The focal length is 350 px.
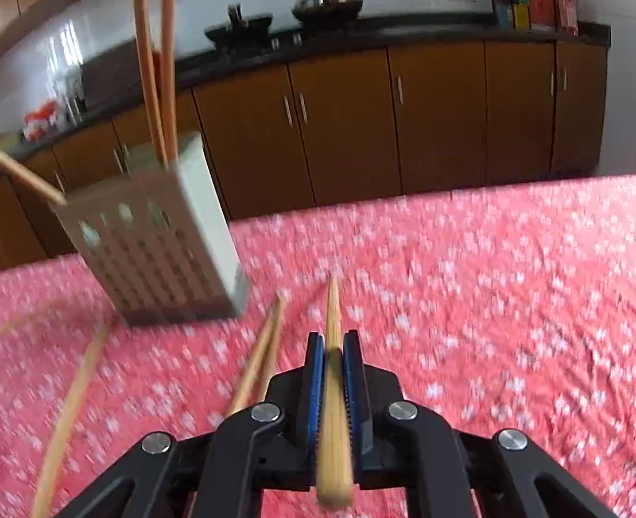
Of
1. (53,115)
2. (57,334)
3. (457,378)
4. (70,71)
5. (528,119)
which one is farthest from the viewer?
(53,115)

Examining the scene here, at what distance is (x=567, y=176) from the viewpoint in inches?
59.51

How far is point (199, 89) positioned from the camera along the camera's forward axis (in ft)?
3.943

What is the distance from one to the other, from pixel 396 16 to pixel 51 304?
6.217ft

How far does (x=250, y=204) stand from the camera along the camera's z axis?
1.516 meters

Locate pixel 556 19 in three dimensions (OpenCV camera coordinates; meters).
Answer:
(1.150, -1.173, 1.136)

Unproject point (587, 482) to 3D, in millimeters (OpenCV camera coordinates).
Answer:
(151, 129, 127)

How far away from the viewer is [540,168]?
145.8cm

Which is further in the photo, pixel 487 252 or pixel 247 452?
pixel 487 252

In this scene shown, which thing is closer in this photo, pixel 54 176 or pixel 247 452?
pixel 247 452

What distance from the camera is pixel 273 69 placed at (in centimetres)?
118.2

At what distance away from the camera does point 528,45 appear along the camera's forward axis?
43.49 inches

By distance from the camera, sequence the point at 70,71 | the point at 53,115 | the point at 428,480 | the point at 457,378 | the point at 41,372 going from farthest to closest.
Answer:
the point at 53,115 → the point at 70,71 → the point at 41,372 → the point at 457,378 → the point at 428,480

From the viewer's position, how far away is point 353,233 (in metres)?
0.372

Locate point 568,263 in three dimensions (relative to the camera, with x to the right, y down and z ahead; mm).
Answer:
(235, 5, 273)

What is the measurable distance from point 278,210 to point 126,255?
1.303 m

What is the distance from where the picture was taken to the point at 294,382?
96 millimetres

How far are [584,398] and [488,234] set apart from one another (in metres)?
0.196

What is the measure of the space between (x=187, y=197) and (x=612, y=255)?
1.266ft

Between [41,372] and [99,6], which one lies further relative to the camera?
[99,6]

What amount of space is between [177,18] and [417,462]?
6.725ft

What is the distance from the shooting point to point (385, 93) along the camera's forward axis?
126.0 cm

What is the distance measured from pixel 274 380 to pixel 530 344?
0.207 meters
